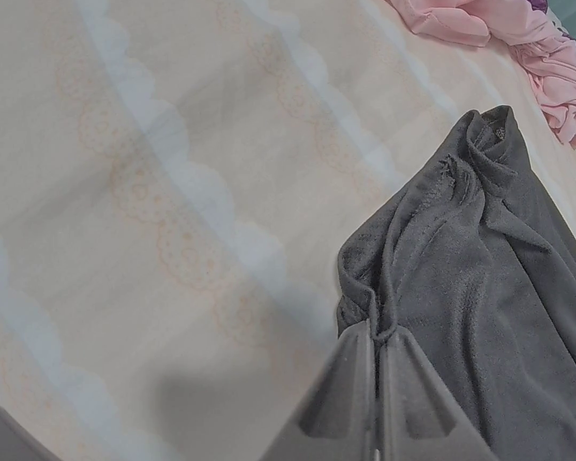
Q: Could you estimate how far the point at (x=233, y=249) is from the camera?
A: 107 millimetres
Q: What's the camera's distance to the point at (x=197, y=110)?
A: 110 millimetres
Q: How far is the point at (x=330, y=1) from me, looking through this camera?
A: 139 millimetres
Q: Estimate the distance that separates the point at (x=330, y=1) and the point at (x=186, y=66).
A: 103 millimetres
